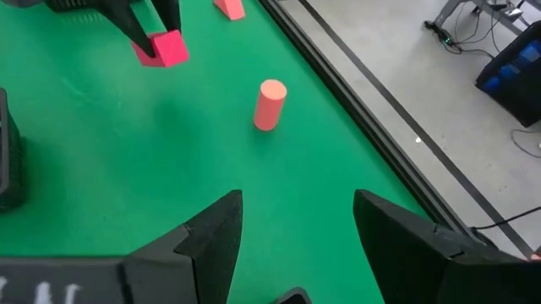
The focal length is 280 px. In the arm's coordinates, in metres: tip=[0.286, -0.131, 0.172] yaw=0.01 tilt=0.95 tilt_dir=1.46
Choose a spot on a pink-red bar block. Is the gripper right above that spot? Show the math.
Pink-red bar block: at (167, 41)
Where the gripper would land: (252, 276)
Offset right in the picture ≈ -0.102 m
Offset up in the picture ≈ 0.193 m
Picture right, in the arm's axes = (cos(yaw), sin(yaw)) = (cos(0.01), sin(0.01)) = (1.000, 0.010)
Picture up, in the arm's axes = (-sin(yaw), cos(yaw)) = (-0.010, 1.000)
Move = offset right × picture right + offset up × picture up = -0.102 × (1.000, 0.010) + 0.193 × (-0.010, 1.000) = (-0.104, 0.192) m
New position = tip + move = (0.286, -0.131) + (-0.104, 0.192) = (0.182, 0.061) m
Distance to move = √((-0.104)² + 0.192²) = 0.218 m
Lined up (within 0.02 m)? 0.218 ≥ 0.02, so no
